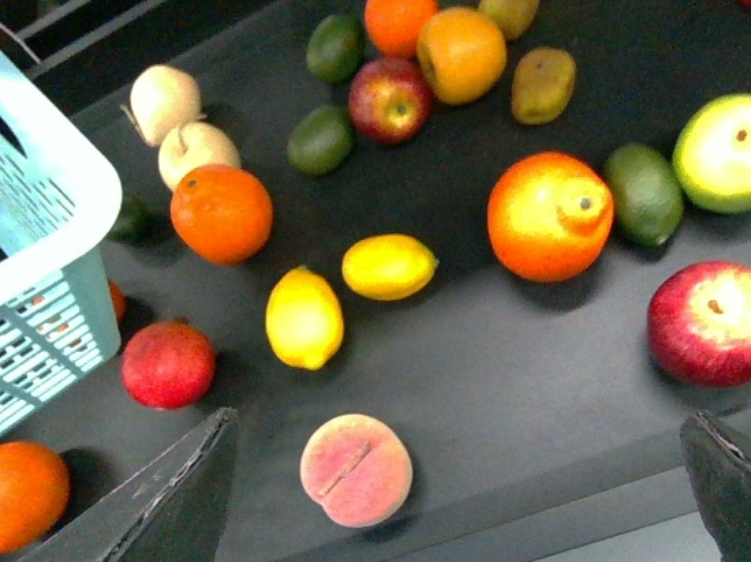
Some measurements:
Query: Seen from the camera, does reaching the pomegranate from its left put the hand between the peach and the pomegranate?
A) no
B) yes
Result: A
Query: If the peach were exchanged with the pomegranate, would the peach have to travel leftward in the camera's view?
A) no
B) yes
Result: B
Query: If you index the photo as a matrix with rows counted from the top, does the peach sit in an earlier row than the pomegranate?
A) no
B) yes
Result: A
